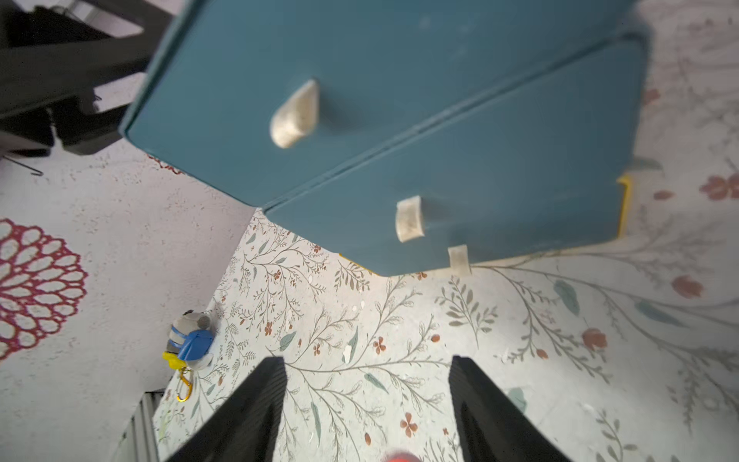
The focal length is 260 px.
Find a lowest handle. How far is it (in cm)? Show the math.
Pixel: (458, 260)
Edge pixels: (456, 246), (461, 276)
Size in pixels = √((461 - 456)² + (276 - 246)²) = 30 px
Real size ≈ 2.1 cm
Depth = focal length · real size / size in pixels = 260 · 2.1 / 30 = 18.2 cm
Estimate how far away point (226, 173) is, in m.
0.139
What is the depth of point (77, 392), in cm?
48.0
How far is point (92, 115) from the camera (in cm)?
15.0
